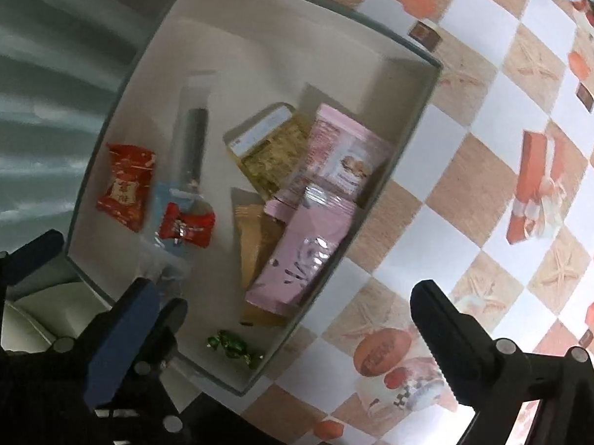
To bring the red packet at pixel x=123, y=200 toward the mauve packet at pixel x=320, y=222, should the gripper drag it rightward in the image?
yes

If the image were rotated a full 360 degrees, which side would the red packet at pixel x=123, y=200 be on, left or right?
left

